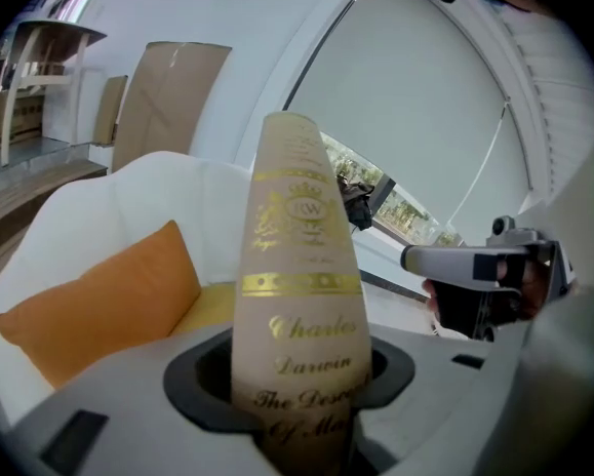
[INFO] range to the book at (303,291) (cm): 5.2
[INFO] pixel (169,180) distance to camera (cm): 32.5
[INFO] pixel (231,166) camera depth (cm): 46.1
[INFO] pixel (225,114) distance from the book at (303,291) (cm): 96.1
